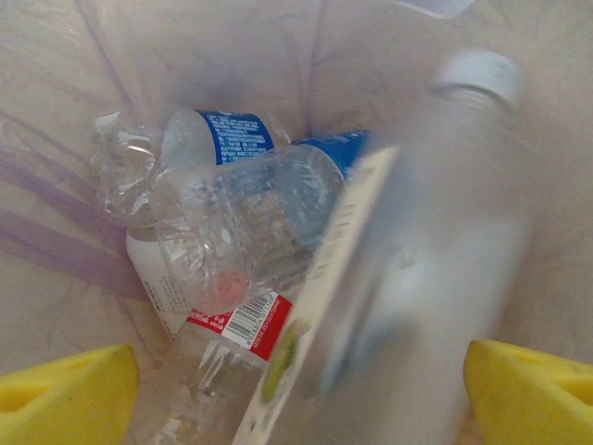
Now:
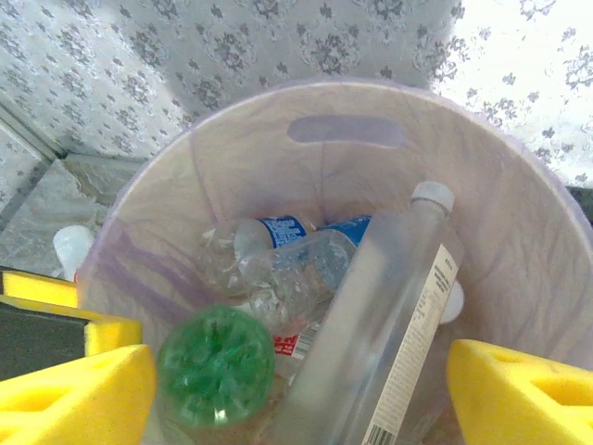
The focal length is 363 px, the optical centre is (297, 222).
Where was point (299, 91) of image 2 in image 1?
out of view
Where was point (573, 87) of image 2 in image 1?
out of view
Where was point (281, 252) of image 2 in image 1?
[225, 171]
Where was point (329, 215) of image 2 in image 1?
[315, 127]
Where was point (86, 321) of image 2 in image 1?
moved
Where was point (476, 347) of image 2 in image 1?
on the gripper
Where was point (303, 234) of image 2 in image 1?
[269, 146]
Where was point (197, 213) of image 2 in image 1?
[87, 80]
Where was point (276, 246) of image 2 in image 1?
[221, 158]
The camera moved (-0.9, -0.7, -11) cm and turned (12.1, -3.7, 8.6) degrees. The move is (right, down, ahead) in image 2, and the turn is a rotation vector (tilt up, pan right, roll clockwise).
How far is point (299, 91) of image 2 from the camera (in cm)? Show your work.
Same point in image 1: out of view, so can't triangulate
Depth by eye ≈ 24.8 cm
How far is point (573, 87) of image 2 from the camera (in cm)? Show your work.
Same point in image 1: out of view, so can't triangulate
Depth by eye ≈ 33.2 cm
